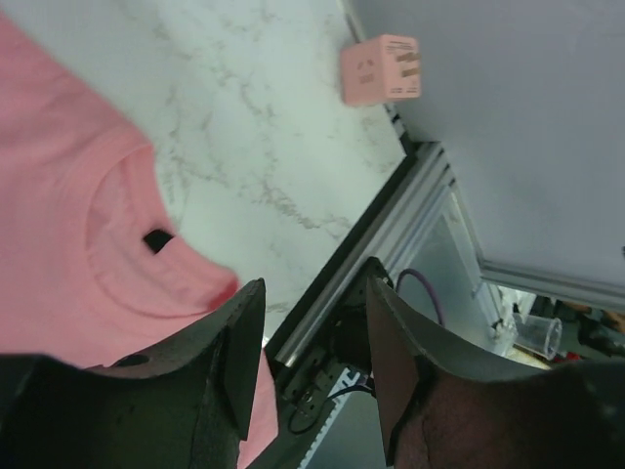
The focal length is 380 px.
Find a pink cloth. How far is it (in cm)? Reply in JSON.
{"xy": [90, 297], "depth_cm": 27.4}
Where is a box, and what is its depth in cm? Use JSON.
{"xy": [381, 67], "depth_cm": 37.3}
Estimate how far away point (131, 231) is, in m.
0.29
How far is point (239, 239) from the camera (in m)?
0.36
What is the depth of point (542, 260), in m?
0.63
